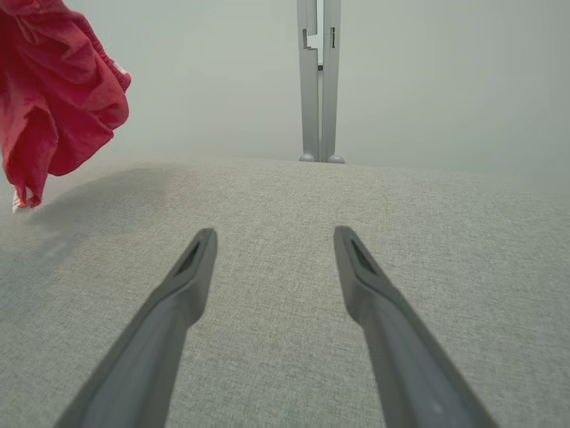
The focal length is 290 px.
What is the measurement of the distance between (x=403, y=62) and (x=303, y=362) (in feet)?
1.878

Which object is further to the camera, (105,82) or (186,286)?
(105,82)

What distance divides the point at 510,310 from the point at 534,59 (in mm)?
522

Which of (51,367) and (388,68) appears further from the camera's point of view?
(388,68)

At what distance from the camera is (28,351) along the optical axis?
19.5cm

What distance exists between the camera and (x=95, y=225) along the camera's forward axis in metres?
0.306

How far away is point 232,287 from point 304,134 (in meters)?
0.536

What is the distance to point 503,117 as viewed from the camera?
566 mm

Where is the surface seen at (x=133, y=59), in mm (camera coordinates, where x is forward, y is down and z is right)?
(691, -382, -373)

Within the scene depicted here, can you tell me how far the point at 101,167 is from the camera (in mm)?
443

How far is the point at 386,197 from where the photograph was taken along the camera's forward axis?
1.045 feet

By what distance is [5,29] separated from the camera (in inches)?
9.67

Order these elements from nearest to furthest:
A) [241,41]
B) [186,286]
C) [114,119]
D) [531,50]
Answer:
[186,286]
[114,119]
[531,50]
[241,41]

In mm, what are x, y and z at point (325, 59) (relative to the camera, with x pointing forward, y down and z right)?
(591, -311, 80)

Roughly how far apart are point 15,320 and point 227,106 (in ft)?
1.972

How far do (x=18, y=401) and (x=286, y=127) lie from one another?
2.096 feet

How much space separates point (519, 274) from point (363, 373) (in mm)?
146

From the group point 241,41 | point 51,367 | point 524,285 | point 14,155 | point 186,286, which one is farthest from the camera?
point 241,41

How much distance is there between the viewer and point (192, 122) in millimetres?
750

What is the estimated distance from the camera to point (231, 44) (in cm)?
61.6

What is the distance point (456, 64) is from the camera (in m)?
0.539

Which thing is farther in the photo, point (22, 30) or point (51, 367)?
point (22, 30)

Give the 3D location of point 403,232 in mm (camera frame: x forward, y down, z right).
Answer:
(268, 16, 105)
